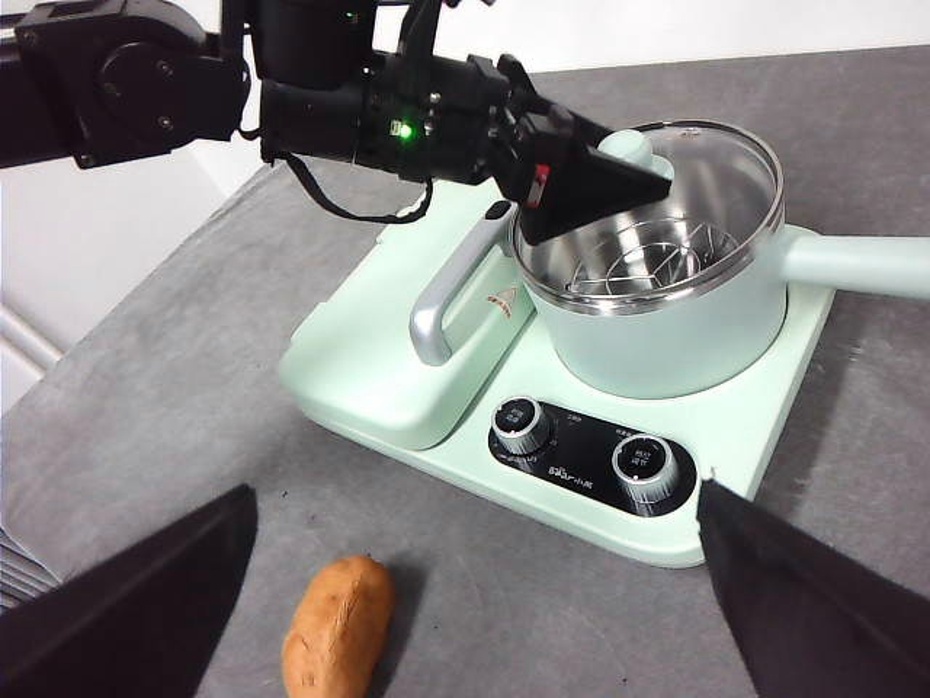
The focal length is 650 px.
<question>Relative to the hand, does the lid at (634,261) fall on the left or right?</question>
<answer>right</answer>
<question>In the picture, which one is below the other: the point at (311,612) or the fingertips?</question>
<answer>the point at (311,612)</answer>
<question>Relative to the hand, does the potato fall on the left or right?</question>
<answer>left</answer>
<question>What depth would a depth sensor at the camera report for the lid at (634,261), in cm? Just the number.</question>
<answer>41.5</answer>
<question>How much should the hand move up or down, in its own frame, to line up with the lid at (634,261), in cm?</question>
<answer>down by 2.7</answer>
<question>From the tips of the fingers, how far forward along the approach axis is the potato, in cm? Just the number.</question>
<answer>19.6</answer>
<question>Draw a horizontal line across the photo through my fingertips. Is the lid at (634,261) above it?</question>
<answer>yes</answer>
